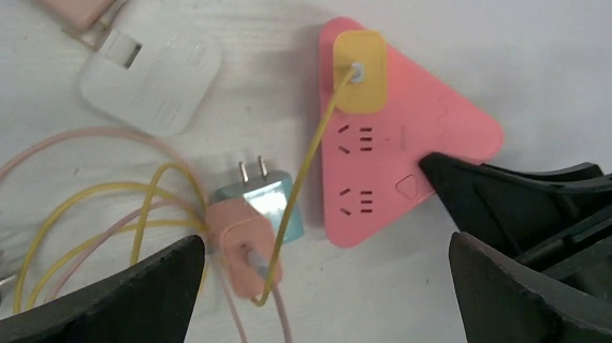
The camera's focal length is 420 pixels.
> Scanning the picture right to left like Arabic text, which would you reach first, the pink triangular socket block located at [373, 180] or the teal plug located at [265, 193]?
the pink triangular socket block
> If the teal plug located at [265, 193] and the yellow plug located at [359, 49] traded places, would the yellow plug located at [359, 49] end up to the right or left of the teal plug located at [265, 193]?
left
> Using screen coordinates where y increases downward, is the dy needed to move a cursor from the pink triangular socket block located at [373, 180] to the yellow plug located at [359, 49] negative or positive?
negative
